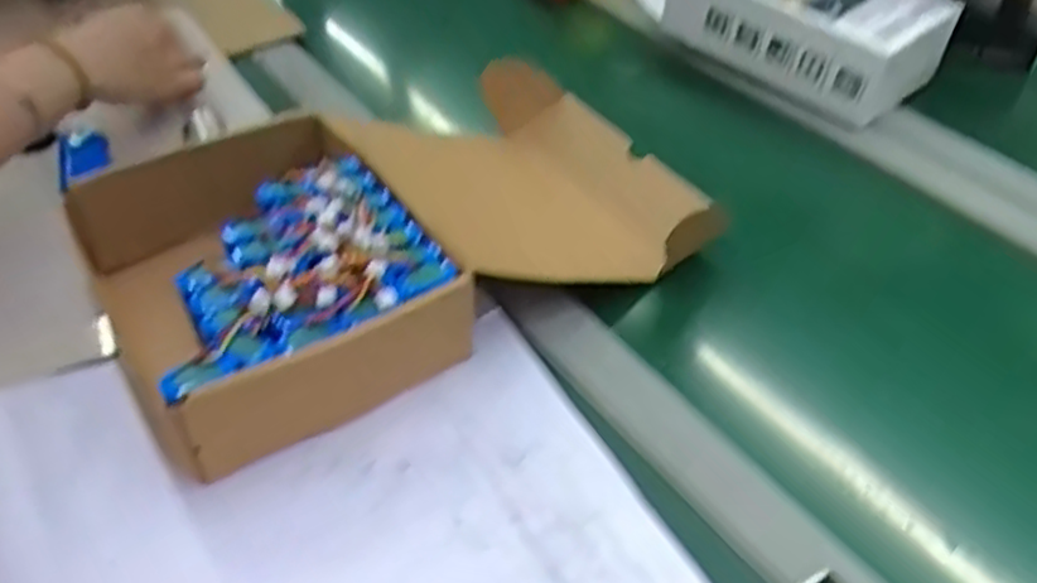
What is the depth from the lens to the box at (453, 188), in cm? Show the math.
Edge pixels: (157, 441), (707, 195)
True size parallel to the image plane: about 39.0 cm
Size in the image = sqrt((707 - 157)^2 + (441 - 195)^2) = 603 px
Focal length: about 850 px
Depth = focal length * true size / size in the image = 850 * 39.0 / 603 = 55.0 cm
